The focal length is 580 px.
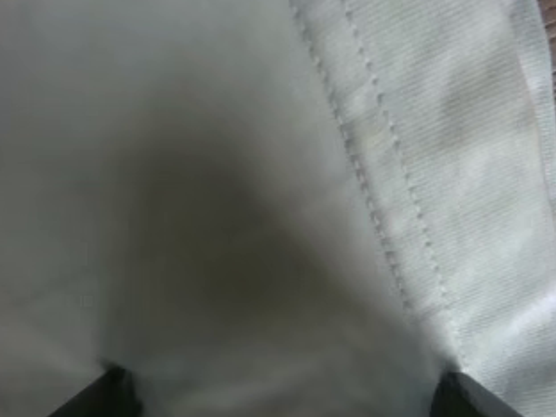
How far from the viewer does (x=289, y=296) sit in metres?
0.090

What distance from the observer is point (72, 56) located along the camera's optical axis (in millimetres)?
78

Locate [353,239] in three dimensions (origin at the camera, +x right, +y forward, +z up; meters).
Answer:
(0.012, 0.088, -0.005)

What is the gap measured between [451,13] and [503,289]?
0.046 m

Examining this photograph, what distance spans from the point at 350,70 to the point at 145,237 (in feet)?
0.128

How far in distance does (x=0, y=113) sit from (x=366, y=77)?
0.169 feet

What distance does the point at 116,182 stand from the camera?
8.5 cm

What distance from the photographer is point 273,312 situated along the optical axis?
0.091 metres

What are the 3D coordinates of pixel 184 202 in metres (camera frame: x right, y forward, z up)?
(-0.014, 0.086, 0.001)

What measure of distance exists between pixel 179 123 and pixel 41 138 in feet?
0.064

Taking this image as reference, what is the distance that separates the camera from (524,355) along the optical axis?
0.333 ft

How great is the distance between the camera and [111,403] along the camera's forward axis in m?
0.084

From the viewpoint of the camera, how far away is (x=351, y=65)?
0.081m

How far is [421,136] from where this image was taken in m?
0.085

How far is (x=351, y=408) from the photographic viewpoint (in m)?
0.098

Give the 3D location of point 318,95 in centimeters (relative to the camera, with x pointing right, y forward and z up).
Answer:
(0.6, 8.2, 1.6)

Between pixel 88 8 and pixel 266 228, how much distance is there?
0.039 m
